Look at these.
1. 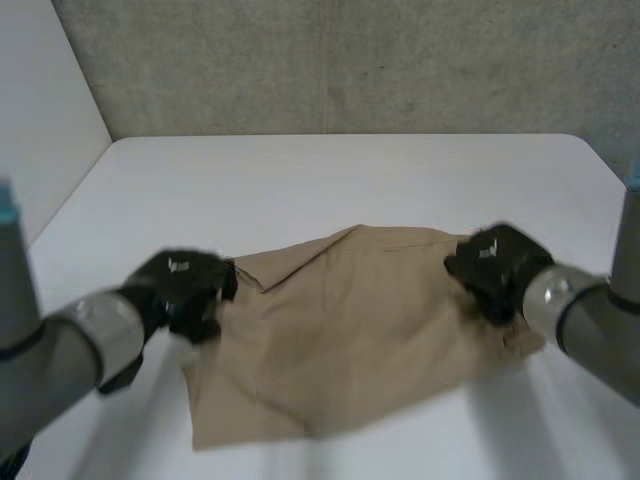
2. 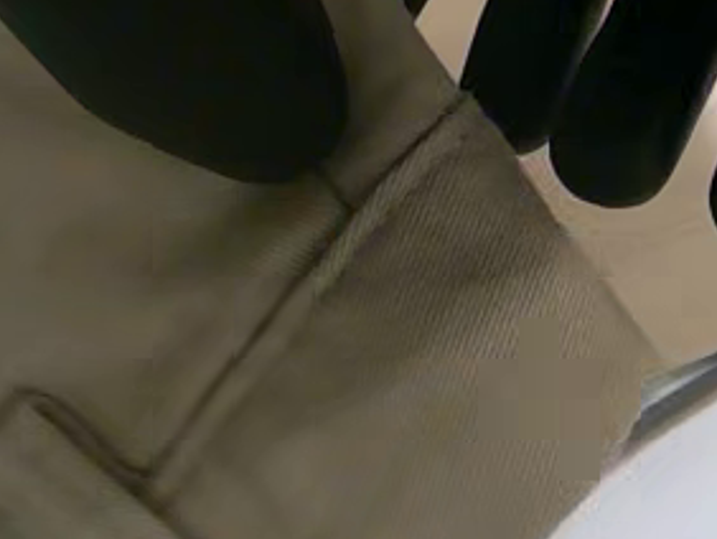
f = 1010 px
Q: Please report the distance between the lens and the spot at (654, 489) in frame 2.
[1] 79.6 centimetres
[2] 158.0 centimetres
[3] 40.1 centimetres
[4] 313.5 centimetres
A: [3]
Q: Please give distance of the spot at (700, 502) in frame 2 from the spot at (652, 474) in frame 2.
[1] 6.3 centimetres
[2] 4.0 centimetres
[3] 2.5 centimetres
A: [3]
